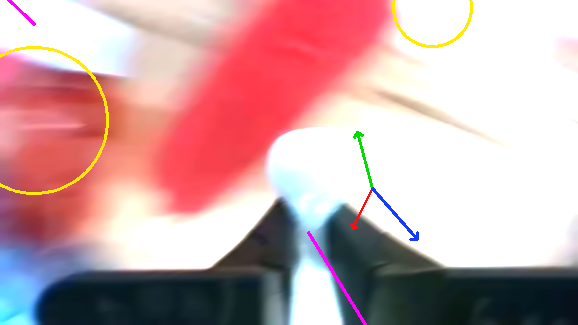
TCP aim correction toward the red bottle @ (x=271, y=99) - left: 19mm, up: 35mm
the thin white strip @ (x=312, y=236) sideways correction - left: 3mm
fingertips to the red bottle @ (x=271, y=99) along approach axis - 47mm
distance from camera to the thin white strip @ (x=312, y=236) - 94mm
